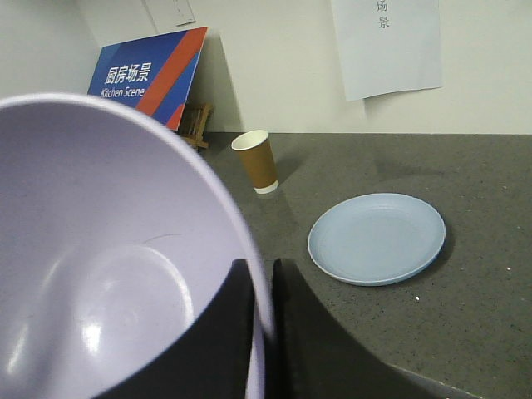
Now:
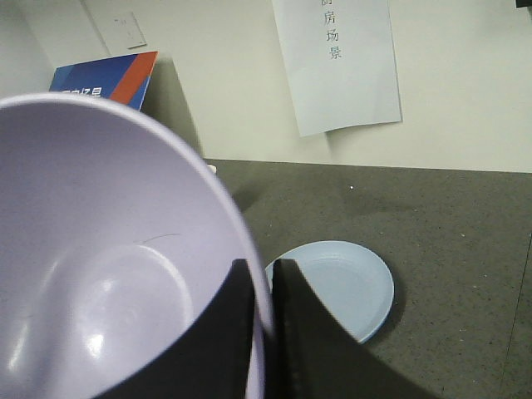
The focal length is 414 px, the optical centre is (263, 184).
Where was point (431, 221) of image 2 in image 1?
[473, 177]
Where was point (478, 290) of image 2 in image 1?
[522, 230]
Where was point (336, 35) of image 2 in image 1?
[385, 6]
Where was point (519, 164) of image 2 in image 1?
out of view
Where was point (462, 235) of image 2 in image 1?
[504, 187]
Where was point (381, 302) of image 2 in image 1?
[432, 240]
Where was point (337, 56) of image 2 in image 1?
[386, 26]
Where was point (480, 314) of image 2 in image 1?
[525, 249]
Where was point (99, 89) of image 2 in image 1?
[148, 64]
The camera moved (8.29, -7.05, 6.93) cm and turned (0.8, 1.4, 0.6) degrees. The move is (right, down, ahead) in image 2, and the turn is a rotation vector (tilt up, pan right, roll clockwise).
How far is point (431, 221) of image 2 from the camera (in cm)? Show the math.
Match in image 1: (473, 177)
Lens distortion: small
Without the rotation = (473, 177) rotated by (-0.8, -1.4, -0.6) degrees = (460, 181)
Disparity in y = 181 - 221 = -40 px
Pixels from centre = 181 - 184 = -3 px
Depth = (focal length · move down - pixels from centre · move ahead) / disparity = (414 · (-7.05) - (-3) · 6.93) / (-40) = (-2918.7 - (-20.79)) / (-40) = -2897.91 / (-40) = 72.4 cm
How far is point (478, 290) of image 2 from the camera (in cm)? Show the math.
Match in image 1: (522, 230)
Lens distortion: small
Without the rotation = (522, 230) rotated by (-0.8, -1.4, -0.6) degrees = (509, 233)
Disparity in y = 233 - 290 = -57 px
Pixels from centre = 233 - 184 = 49 px
Depth = (focal length · move down - pixels from centre · move ahead) / disparity = (414 · (-7.05) - 49 · 6.93) / (-57) = (-2918.7 - 339.57) / (-57) = -3258.27 / (-57) = 57.2 cm
